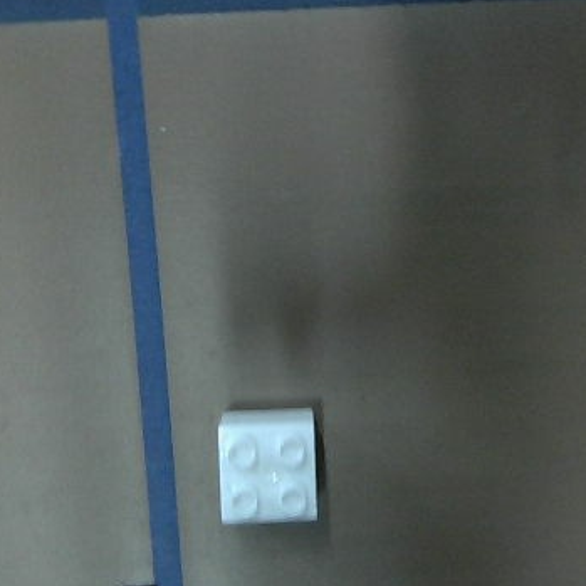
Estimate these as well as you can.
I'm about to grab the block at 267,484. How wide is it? Just about 3.1 centimetres.
